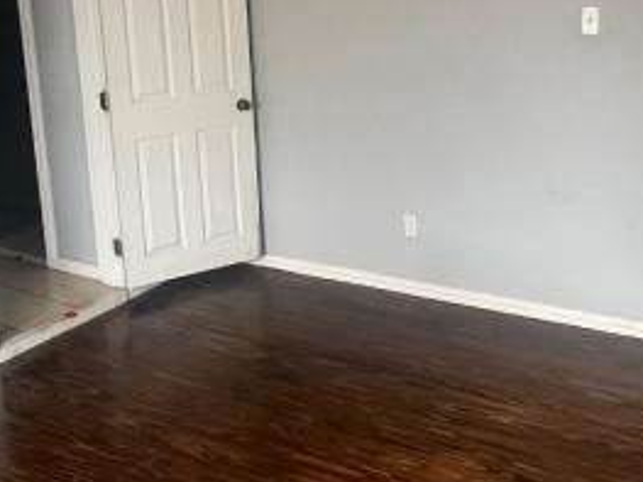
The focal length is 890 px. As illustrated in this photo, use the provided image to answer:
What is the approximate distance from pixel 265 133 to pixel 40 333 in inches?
56.5

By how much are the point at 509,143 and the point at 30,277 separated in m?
2.51

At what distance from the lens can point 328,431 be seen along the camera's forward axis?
316cm

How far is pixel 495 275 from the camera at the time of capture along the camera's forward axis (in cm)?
402

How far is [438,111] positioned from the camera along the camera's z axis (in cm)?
391

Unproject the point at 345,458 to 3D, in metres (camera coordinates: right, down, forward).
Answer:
(0.08, 0.69, 3.00)

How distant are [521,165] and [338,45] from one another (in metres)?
1.02

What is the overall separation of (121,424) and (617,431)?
1706mm

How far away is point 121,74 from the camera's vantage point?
12.9ft

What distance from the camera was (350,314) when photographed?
410cm

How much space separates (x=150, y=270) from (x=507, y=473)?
204cm

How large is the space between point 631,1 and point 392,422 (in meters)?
1.80

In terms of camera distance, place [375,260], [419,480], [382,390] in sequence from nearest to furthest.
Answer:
[419,480]
[382,390]
[375,260]

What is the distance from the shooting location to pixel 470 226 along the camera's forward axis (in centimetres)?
400

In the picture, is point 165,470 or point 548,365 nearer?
point 165,470

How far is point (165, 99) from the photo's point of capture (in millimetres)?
4114

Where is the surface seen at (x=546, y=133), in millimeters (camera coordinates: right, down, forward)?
(930, -451, 3674)

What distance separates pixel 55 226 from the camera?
4.70 meters

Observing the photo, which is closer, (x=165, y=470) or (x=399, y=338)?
(x=165, y=470)

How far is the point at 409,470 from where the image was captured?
9.56ft

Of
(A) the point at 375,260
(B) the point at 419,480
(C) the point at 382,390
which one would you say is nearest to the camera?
(B) the point at 419,480

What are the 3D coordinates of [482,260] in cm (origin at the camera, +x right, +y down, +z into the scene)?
(72, 8, 403)

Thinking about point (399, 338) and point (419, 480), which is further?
point (399, 338)
